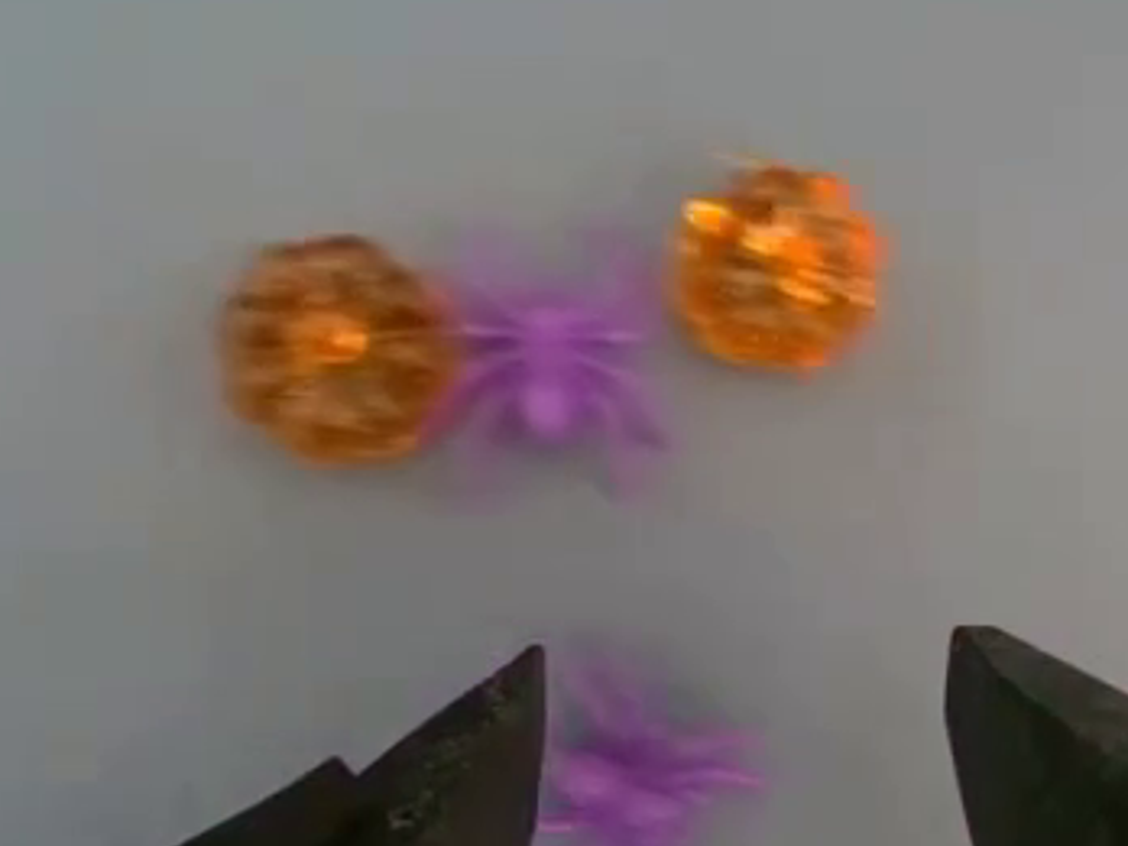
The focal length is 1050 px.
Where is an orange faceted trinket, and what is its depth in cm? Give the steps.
Position in the image: (338, 348)
Endpoints: (235, 295), (436, 401)
Span in the image = √((436 − 235)² + (401 − 295)²) = 227 px
Real span ≈ 2.3 cm
Depth = focal length × real span ÷ span in the image = 1050 × 2.3 ÷ 227 = 10.6 cm
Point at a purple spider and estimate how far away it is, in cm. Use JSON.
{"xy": [640, 773], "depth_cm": 12.2}
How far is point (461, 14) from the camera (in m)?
0.118
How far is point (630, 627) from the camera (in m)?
0.122
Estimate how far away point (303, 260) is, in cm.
10.7
